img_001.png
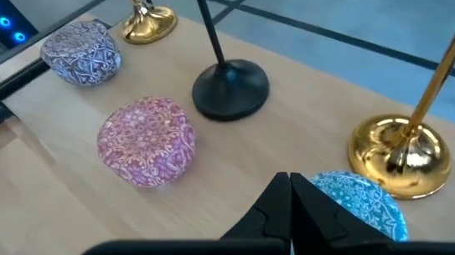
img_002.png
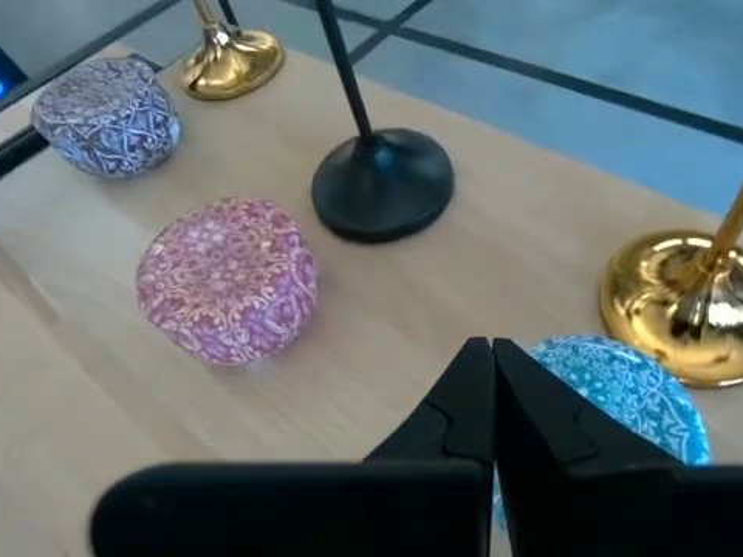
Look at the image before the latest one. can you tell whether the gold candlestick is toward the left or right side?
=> left
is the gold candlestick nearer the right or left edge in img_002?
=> left
